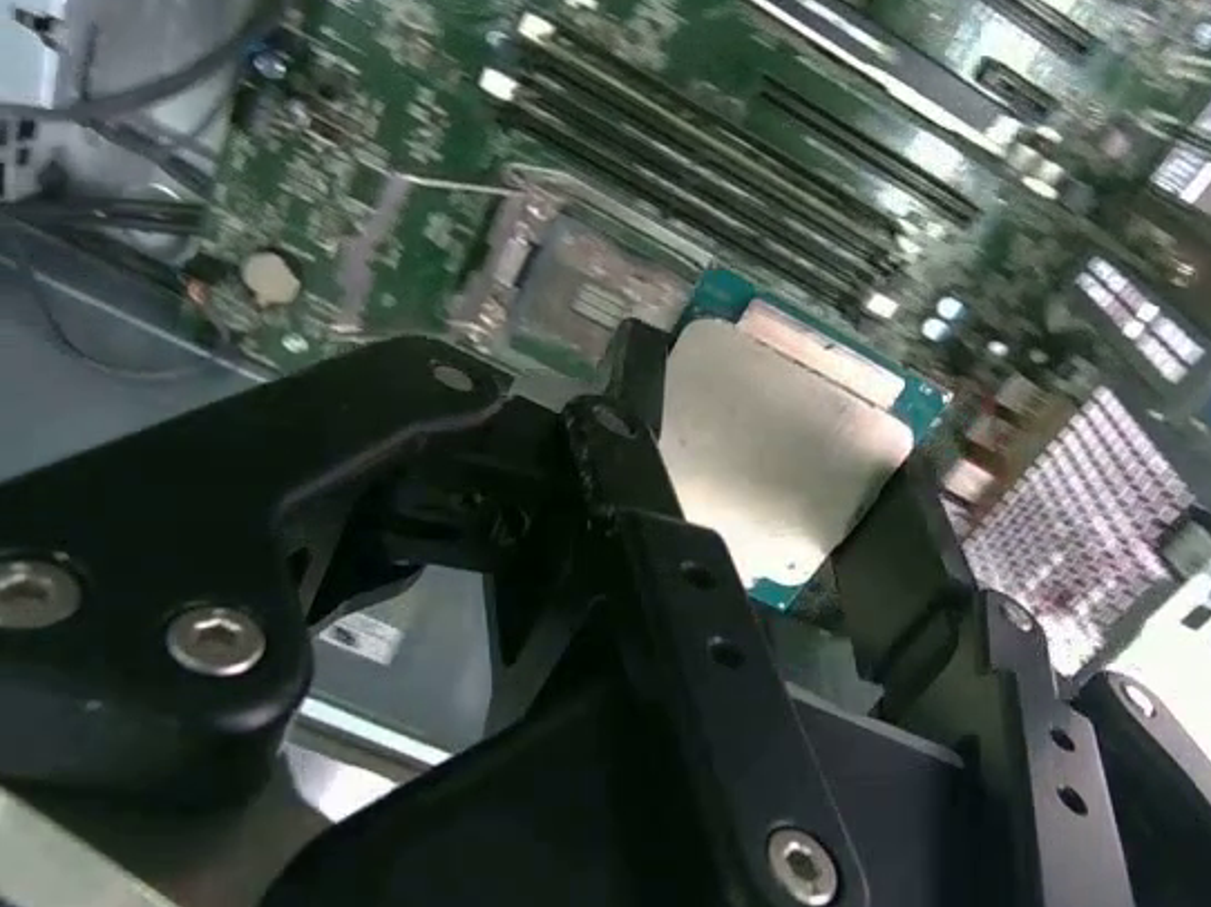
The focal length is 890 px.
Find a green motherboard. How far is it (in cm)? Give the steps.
Pixel: (501, 150)
Opposite edges: (222, 165), (1156, 165)
Span in the image = 1156 - 222 = 934 px
Actual span: about 33.0 cm
Depth = focal length * actual span / span in the image = 890 * 33.0 / 934 = 31.4 cm
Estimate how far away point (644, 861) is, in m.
0.067
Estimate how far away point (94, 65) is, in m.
0.311
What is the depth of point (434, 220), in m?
0.323
